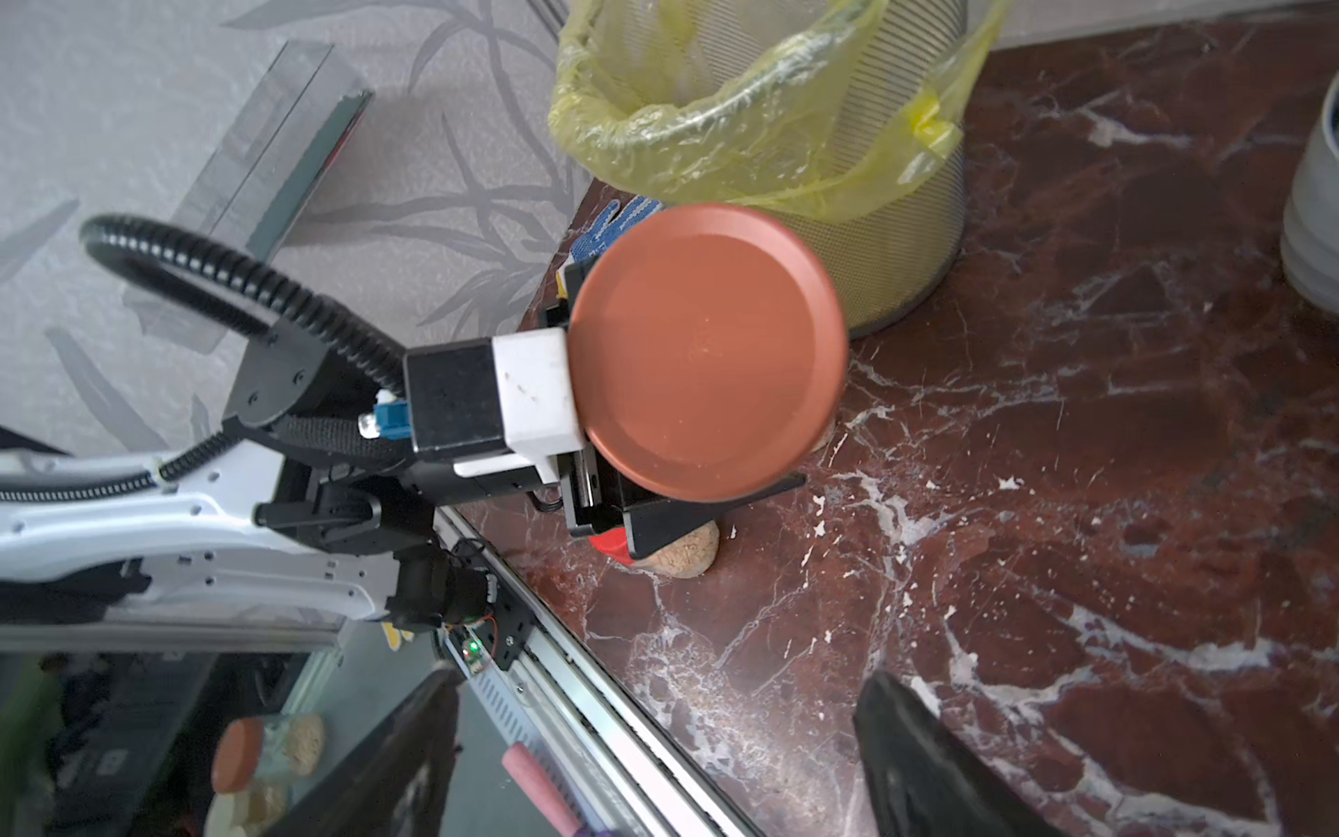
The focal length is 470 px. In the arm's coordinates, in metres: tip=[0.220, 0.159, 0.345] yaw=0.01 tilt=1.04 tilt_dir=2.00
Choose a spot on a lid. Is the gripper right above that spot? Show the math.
Lid: pixel (706, 350)
Where the gripper would land: (916, 670)
Gap right in the picture ~ 0.009 m, ignoring height (the point only appears left of the landing spot because of the viewpoint)
Gap up in the picture ~ 0.080 m
Picture right, in the arm's axes = (cos(yaw), sin(yaw)) = (cos(0.01), sin(0.01)) = (1.000, 0.010)
Picture up, in the arm's axes = (-sin(yaw), cos(yaw)) = (-0.010, 1.000)
Move = gap right * picture right + gap up * picture up = 0.009 * (1.000, 0.010) + 0.080 * (-0.010, 1.000) = (0.008, 0.080) m
Target = tip + move = (0.220, 0.159) + (0.008, 0.080) = (0.228, 0.239) m
Length of the move = sqrt(0.008**2 + 0.080**2) = 0.080 m
Lined up (within 0.02 m)? 0.080 >= 0.02, so no
